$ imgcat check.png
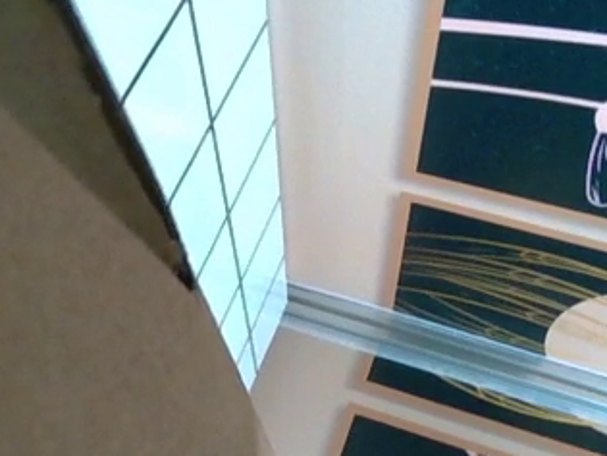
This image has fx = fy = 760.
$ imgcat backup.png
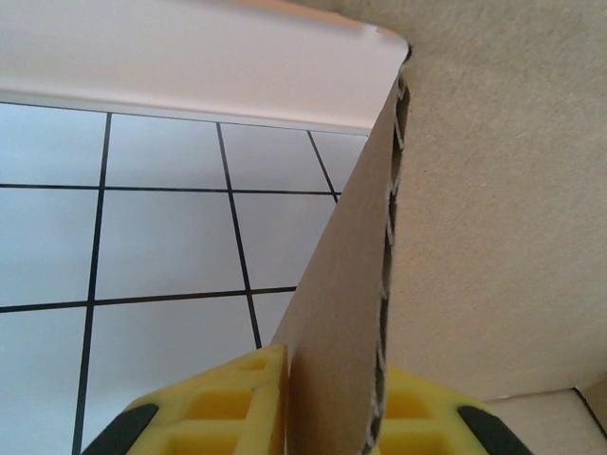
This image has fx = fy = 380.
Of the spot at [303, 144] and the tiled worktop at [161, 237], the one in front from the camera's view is the tiled worktop at [161, 237].
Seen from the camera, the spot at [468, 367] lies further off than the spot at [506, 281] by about 0.07 m.
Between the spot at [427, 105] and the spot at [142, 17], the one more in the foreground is the spot at [427, 105].
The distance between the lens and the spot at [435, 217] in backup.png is 0.10 m.
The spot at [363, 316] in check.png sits 0.90 m from the camera.
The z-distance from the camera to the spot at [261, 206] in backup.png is 0.32 m.
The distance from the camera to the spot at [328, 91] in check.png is 0.64 m.
